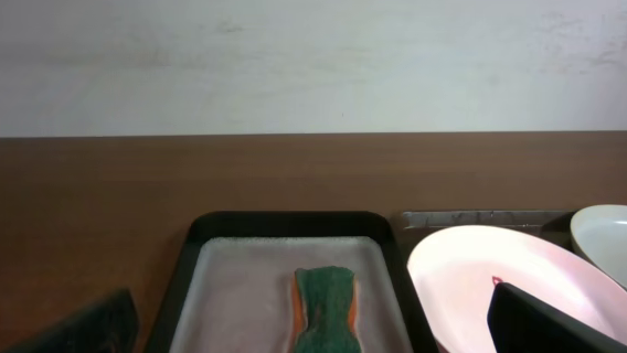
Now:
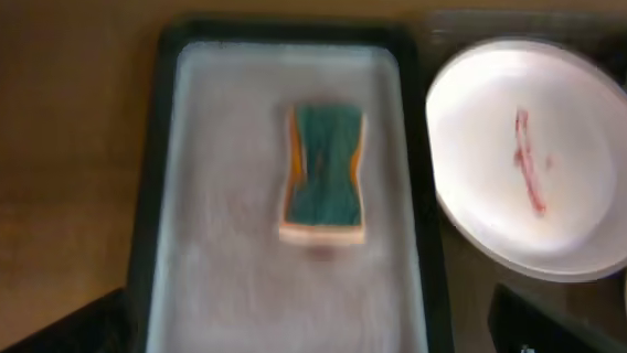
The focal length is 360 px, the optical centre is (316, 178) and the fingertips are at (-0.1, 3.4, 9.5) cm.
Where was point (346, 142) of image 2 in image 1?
[341, 296]
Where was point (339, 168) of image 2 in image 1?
[336, 316]
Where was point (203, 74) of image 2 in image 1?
[220, 258]
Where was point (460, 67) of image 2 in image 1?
[432, 241]
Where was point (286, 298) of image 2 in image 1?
out of view
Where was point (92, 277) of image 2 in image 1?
out of view
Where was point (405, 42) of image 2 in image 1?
[382, 225]
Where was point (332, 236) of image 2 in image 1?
out of view
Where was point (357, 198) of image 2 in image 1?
[357, 344]
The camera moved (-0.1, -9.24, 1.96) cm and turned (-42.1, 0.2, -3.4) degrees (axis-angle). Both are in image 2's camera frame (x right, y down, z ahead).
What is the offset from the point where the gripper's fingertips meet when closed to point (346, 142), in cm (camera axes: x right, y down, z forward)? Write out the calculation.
In image 1: (341, 296)
Lens distortion: small
With the camera's turn undone = (341, 296) rotated by (42.1, -0.2, 3.4) degrees = (342, 20)
Shift in y = 20 - 142 = -122 px
Pixels from centre = 20 - 178 = -158 px
Depth = (focal length · move down - pixels from centre · move ahead) / shift = (360 · (-9.24) - (-158) · 1.96) / (-122) = (-3326.4 - (-309.68)) / (-122) = -3016.72 / (-122) = 24.7 cm
Right of the camera = (x - centre x) · depth / focal length = (346 - 316) · 24.7 / 360 = 2.1 cm
Down from the camera = (y - centre y) · depth / focal length = (142 - 178) · 24.7 / 360 = -2.5 cm
Offset = (right, down, depth) - fingertips = (2.1, -2.5, 24.7) - (-0.1, 3.4, 9.5) = (2.2, -5.9, 15.2) cm
Between the fingers? no
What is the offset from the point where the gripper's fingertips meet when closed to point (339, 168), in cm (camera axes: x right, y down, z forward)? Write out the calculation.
In image 1: (336, 316)
Lens distortion: small
With the camera's turn undone = (336, 316) rotated by (42.1, -0.2, 3.4) degrees = (335, 40)
Shift in y = 40 - 168 = -128 px
Pixels from centre = 40 - 178 = -138 px
Depth = (focal length · move down - pixels from centre · move ahead) / shift = (360 · (-9.24) - (-138) · 1.96) / (-128) = (-3326.4 - (-270.48)) / (-128) = -3055.92 / (-128) = 23.9 cm
Right of the camera = (x - centre x) · depth / focal length = (339 - 316) · 23.9 / 360 = 1.5 cm
Down from the camera = (y - centre y) · depth / focal length = (168 - 178) · 23.9 / 360 = -0.7 cm
Offset = (right, down, depth) - fingertips = (1.5, -0.7, 23.9) - (-0.1, 3.4, 9.5) = (1.6, -4.1, 14.4) cm
Between the fingers? no
